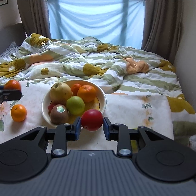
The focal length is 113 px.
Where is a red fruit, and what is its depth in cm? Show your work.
Position in the image: (92, 120)
Edge pixels: (84, 128), (100, 111)
Span in the image = sqrt((100 - 84)^2 + (128 - 111)^2) = 23 px
Physical span: about 2.8 cm
Distance from the camera = focal length * physical span / span in the image = 113 * 2.8 / 23 = 13.8 cm
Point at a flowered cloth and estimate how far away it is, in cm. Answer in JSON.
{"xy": [135, 108], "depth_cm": 34.0}
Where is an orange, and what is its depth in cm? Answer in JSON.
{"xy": [18, 113], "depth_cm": 28.7}
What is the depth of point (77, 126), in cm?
10.9
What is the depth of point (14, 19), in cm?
109.9
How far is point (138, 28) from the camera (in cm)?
117.3
